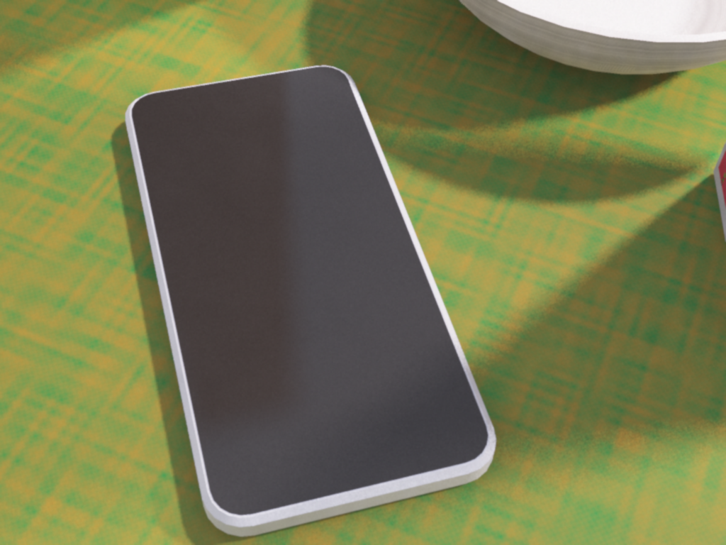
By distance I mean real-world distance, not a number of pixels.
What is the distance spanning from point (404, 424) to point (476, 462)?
0.75 inches

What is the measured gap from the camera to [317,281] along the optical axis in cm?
27.7

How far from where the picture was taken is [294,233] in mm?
287

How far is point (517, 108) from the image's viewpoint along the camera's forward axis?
0.33m

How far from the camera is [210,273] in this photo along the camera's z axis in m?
0.28

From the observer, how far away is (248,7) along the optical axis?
359 mm

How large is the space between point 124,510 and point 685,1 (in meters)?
0.25

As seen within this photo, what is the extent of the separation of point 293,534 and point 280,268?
7.1 centimetres

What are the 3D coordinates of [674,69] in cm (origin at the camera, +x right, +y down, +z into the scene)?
(9.2, -6.0, 31.5)

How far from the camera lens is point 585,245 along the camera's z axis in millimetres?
298

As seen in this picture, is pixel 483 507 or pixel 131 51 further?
pixel 131 51

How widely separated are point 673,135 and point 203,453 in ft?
0.58

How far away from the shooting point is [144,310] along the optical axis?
280mm

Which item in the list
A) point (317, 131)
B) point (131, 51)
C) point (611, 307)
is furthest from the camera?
point (131, 51)

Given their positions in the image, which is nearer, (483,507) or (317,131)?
(483,507)

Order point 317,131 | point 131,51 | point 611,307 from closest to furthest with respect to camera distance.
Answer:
point 611,307, point 317,131, point 131,51

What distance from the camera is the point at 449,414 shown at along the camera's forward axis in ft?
0.83

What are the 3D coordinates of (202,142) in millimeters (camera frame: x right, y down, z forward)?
(-46, -37, 307)

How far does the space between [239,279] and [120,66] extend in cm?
10.2

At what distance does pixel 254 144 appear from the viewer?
1.008 ft

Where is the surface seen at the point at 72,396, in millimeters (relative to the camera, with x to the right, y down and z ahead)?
(-72, 31, 263)

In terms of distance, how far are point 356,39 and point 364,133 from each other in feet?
0.17
